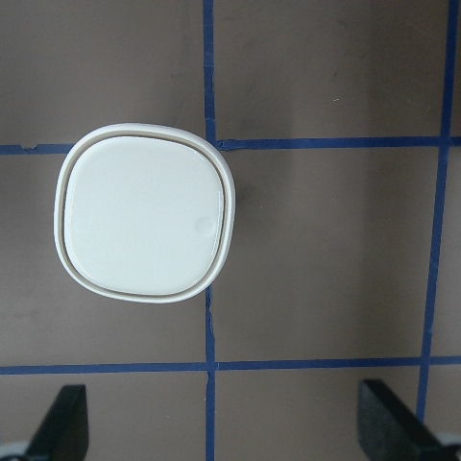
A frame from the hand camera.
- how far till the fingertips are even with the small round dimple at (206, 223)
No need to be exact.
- Along the gripper's pointing direction, the small round dimple at (206, 223) lies ahead of the fingertips by 164 millimetres.
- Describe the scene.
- A white, rounded-square lid with a raised rim lies left of centre on a flat brown-grey surface. Blue lines cross the surface to form a grid. Dark gripper fingers show at the two bottom corners.
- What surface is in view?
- It is a flat brown-grey surface marked with a grid of blue lines.
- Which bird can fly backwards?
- A hummingbird can fly backwards.
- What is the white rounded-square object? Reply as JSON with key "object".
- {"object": "plastic lid"}
